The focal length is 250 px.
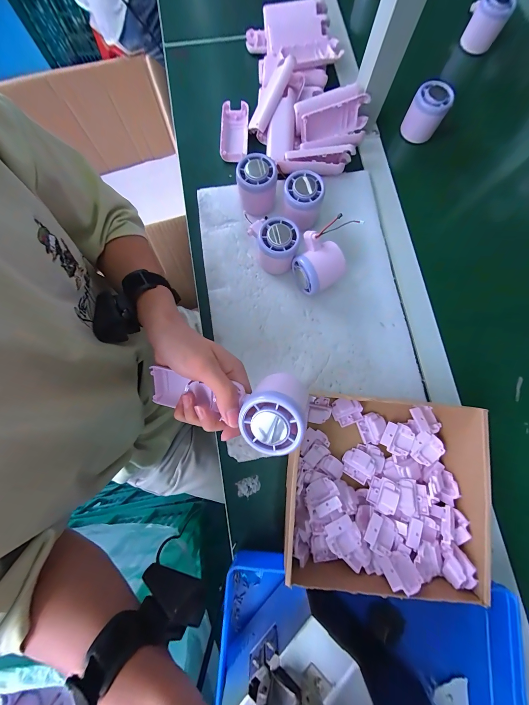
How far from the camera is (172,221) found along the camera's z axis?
49.8cm

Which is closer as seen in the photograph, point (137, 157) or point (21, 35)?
point (137, 157)

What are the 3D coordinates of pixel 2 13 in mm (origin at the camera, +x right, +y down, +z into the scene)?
(-1101, -1425, 1062)

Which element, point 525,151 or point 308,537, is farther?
point 525,151

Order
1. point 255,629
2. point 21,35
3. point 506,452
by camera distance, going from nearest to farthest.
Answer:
point 255,629, point 506,452, point 21,35

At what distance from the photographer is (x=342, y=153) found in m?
0.383

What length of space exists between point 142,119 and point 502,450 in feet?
3.872

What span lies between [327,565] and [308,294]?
12.91 inches

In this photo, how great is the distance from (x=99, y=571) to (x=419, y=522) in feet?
1.123

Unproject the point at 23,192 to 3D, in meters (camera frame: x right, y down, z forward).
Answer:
(-0.192, -0.128, 0.202)

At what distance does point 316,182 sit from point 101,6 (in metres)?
0.996

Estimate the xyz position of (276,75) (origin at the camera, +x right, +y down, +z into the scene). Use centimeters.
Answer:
(1.9, -43.7, 39.9)

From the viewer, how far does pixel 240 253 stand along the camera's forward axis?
379mm

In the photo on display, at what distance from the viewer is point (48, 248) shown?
0.218 meters

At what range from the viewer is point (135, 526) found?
49.8 cm

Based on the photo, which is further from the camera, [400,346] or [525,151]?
[525,151]

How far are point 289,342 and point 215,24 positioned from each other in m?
0.947

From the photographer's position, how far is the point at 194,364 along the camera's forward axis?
217 millimetres

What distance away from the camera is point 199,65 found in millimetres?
577

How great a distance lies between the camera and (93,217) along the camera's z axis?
0.968 feet

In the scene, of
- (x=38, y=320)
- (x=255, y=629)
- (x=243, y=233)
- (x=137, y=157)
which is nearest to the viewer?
(x=38, y=320)

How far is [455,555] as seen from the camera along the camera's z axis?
266mm

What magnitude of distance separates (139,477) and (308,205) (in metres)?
0.559
